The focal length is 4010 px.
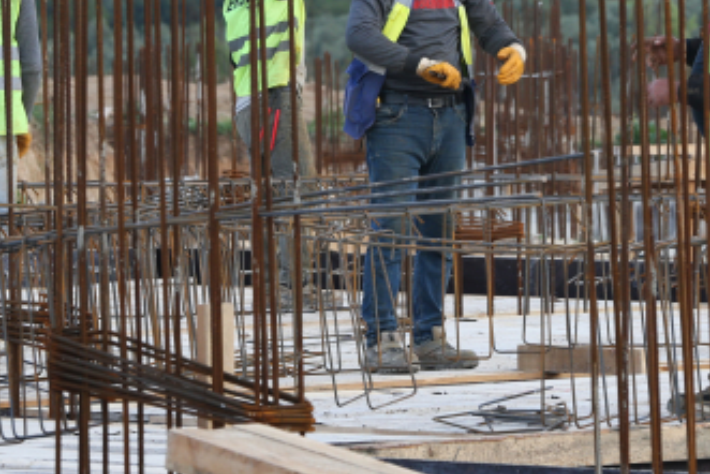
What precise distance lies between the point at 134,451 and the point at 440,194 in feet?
12.8

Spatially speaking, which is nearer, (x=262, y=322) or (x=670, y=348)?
(x=262, y=322)

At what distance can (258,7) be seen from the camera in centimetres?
971

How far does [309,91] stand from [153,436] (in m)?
41.3

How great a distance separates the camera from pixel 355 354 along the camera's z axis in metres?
16.7

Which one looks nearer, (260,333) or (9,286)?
(260,333)

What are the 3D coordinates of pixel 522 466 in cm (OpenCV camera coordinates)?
(43, 60, 1043)

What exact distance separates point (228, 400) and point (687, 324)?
1.18m

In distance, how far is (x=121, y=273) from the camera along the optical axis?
413 inches

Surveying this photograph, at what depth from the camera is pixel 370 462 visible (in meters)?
9.57

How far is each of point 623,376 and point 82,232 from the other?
5.50 feet

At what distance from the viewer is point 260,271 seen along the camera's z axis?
9.85m

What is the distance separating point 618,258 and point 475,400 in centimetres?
326

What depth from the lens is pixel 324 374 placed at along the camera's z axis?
1559 cm

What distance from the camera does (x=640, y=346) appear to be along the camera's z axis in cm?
1585

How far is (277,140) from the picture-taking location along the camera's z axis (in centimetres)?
1899

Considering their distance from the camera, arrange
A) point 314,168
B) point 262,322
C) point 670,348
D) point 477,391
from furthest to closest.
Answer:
point 314,168 → point 477,391 → point 670,348 → point 262,322

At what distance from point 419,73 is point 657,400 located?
5.14 meters

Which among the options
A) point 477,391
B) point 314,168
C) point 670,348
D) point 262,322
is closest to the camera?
point 262,322

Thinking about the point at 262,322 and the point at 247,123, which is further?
the point at 247,123

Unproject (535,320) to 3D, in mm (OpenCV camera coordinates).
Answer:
(865, 402, 19270)

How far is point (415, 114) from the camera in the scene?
15413 millimetres

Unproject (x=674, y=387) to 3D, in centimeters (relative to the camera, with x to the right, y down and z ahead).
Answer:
(96, 45, 1202)
